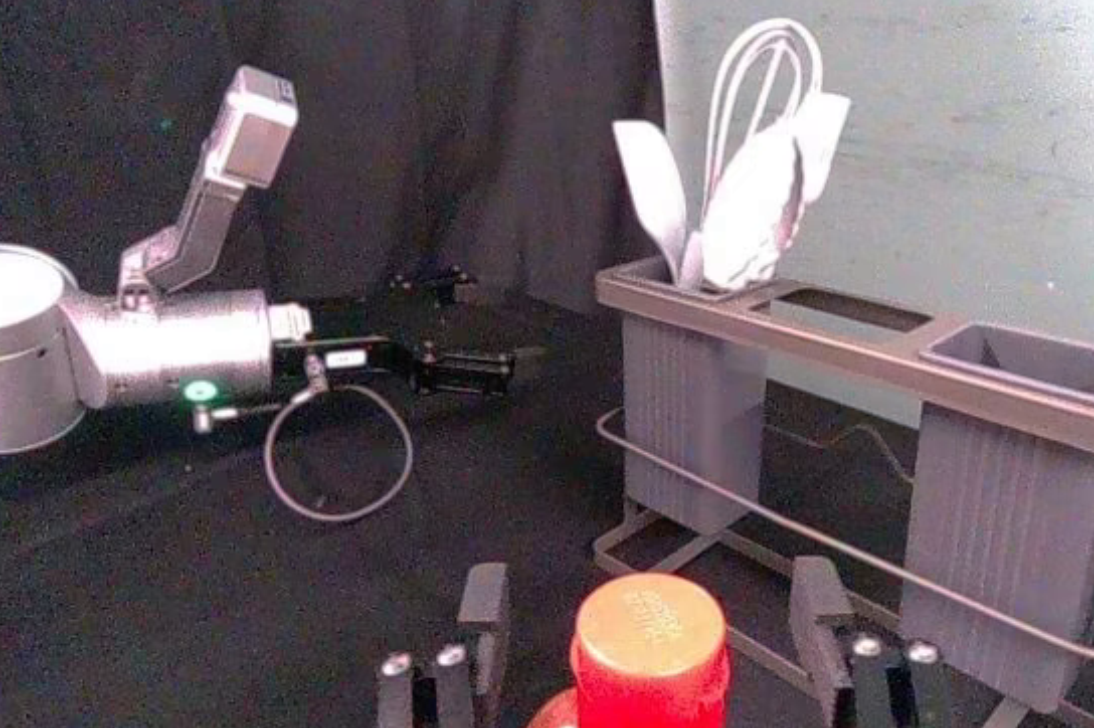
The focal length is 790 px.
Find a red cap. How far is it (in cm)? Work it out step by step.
Location: (648, 648)
Opposite edges: (572, 665), (726, 659)
Size in the image = sqrt((726 - 572)**2 + (665 - 659)**2) = 154 px
Actual size ~ 3.0 cm
Depth = focal length * actual size / size in the image = 790 * 3.0 / 154 = 15.4 cm
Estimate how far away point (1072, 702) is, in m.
0.340
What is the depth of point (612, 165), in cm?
101.0
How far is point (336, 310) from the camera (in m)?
0.457
